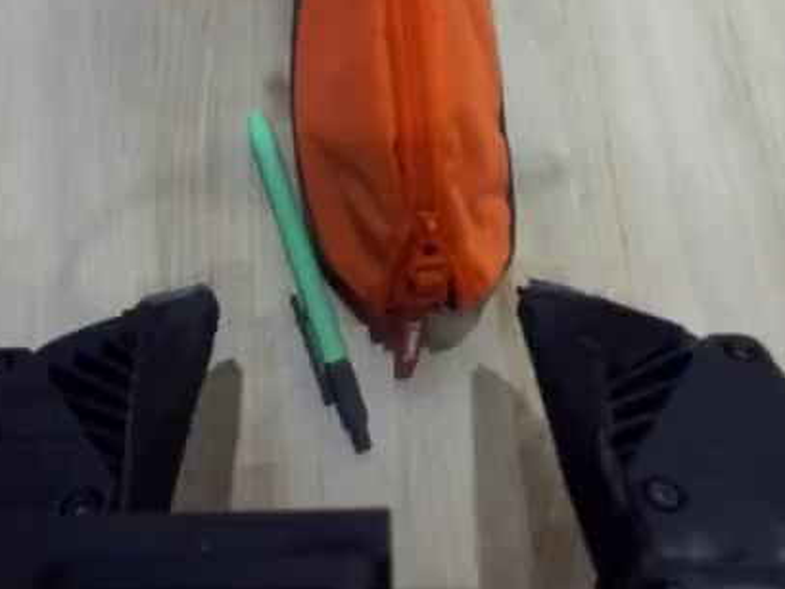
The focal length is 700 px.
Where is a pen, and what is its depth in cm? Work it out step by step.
Location: (300, 244)
Opposite edges: (250, 113), (360, 452)
Apparent span = sqrt((360 - 250)^2 + (452 - 113)^2) = 356 px
True span ≈ 14.6 cm
Depth = focal length * true span / apparent span = 700 * 14.6 / 356 = 28.7 cm
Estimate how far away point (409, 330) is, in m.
0.252
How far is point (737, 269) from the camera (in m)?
0.310
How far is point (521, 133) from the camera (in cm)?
31.8
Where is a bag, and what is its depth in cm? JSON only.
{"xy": [404, 110], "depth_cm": 21.7}
